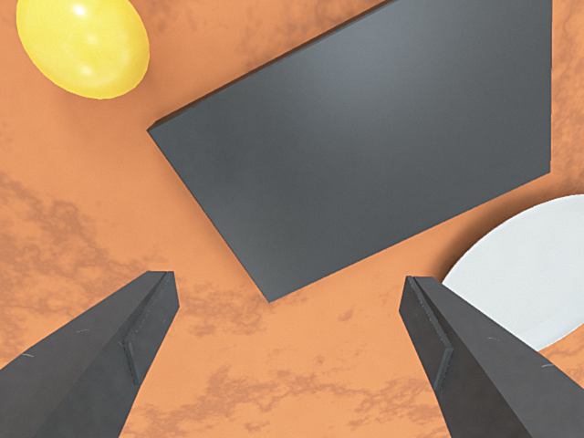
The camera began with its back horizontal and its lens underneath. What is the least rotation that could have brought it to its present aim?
30°

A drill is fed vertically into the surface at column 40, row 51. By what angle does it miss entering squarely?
30°

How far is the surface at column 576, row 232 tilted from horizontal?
0°

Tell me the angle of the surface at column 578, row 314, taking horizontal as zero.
36°

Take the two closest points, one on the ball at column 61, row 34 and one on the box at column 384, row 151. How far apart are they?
16 mm

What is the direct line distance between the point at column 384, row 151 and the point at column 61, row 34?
141 mm

